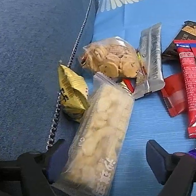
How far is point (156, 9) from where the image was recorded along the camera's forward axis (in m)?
0.39

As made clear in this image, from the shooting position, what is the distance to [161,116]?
21.4 cm

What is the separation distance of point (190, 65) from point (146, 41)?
0.324 ft

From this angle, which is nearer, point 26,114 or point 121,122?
point 26,114

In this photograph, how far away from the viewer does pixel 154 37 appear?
0.29 meters

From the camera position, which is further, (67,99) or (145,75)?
(145,75)

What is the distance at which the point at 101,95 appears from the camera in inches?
7.91

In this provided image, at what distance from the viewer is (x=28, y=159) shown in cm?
9.3

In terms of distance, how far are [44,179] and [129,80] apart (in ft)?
0.62

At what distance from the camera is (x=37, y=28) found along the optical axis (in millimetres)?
188

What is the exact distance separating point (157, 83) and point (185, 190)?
0.554 ft

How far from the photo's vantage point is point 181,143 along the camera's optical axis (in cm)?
18.5

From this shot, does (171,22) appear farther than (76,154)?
Yes

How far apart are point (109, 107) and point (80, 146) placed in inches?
1.94

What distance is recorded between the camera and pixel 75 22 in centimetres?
29.8

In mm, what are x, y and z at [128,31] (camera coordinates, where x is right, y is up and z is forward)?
(54, 120, 353)

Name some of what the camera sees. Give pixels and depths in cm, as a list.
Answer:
- yellow packet [71, 92]: 15.2 cm
- silver bar [151, 56]: 26.2 cm
- cookie bag [111, 58]: 24.9 cm

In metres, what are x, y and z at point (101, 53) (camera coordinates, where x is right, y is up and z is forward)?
(0.004, 0.056, 0.254)
